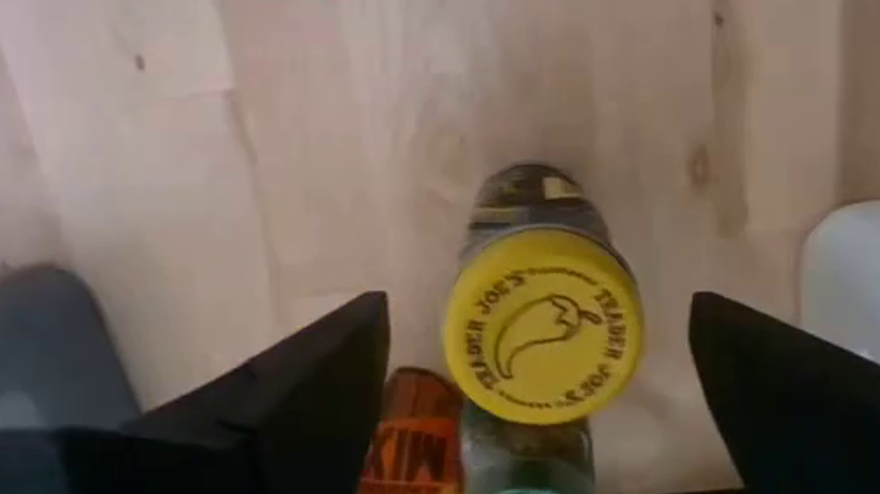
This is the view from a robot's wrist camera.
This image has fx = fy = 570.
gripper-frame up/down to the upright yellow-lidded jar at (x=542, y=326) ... down: 0.4 inches
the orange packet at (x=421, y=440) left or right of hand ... left
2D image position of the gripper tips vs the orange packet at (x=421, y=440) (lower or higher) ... higher
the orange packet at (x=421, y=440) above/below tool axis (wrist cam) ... down: 3.8 inches
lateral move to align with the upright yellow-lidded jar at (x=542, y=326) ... right: 0.1 inches
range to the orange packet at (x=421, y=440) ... 8.5 inches
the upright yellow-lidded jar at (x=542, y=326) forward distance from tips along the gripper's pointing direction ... 0.8 inches
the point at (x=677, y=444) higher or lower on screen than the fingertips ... lower
